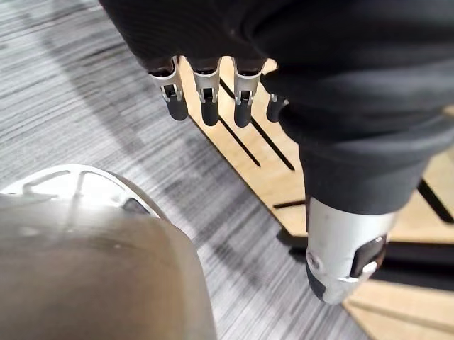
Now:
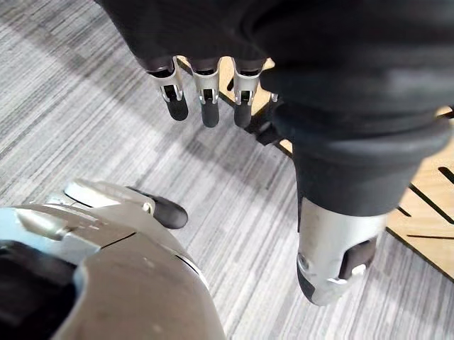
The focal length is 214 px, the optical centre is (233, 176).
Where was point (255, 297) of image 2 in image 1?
out of view
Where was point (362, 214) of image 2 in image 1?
on the gripper
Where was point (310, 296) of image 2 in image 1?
on the gripper
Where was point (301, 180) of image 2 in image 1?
on the gripper
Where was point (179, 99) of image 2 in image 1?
on the gripper
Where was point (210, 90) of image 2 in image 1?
on the gripper
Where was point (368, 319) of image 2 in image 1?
out of view
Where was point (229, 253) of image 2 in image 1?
out of view
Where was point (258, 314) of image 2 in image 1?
out of view
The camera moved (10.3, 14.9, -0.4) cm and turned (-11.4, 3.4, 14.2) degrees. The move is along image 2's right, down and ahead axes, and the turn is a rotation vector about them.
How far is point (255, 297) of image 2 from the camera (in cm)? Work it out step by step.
Same point in image 1: out of view, so can't triangulate
Estimated depth ≈ 59.9 cm
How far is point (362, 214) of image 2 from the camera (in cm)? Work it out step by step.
Same point in image 1: it moves with the camera, so can't triangulate
Estimated depth ≈ 7.2 cm
